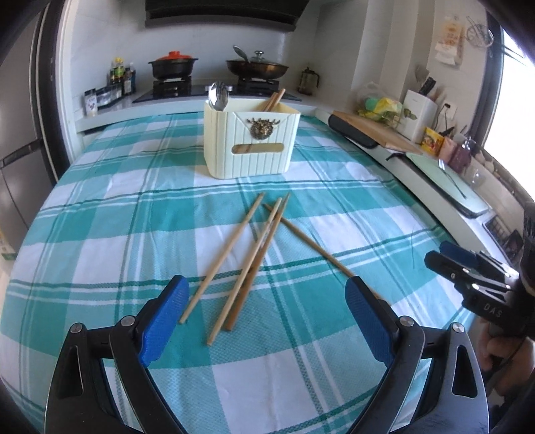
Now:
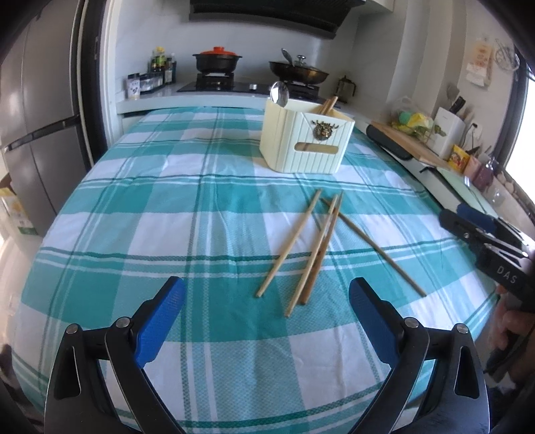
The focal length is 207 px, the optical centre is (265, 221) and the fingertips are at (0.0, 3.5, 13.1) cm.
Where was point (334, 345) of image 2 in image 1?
[264, 375]
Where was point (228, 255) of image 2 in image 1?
[155, 279]
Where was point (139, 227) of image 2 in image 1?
[82, 255]
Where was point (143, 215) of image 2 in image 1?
[85, 242]
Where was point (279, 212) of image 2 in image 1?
[212, 226]
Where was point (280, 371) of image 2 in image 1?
[203, 400]
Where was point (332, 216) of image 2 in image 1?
[272, 224]
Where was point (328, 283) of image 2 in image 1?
[260, 305]
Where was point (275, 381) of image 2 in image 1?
[199, 409]
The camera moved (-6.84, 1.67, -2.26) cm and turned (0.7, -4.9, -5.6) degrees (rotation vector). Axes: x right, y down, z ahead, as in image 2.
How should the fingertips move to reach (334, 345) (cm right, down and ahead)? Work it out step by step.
In image 1: (264, 375)
Lens distortion: too large to triangulate
Depth by eye ≈ 16.6 cm
Right of the camera ≈ 6.6 cm
Down from the camera ≈ 12.0 cm
From the fingertips = (right, down, depth) − fingertips = (6.6, 12.0, 16.6) − (0.0, 3.5, 13.1) = (6.6, 8.5, 3.5) cm
Between the fingers? no
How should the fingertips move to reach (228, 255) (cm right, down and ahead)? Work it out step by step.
In image 1: (155, 279)
Lens distortion: too large to triangulate
Depth by eye ≈ 23.2 cm
Right of the camera ≈ -4.3 cm
Down from the camera ≈ 3.9 cm
From the fingertips = (right, down, depth) − fingertips = (-4.3, 3.9, 23.2) − (0.0, 3.5, 13.1) = (-4.3, 0.4, 10.1) cm
Between the fingers? no
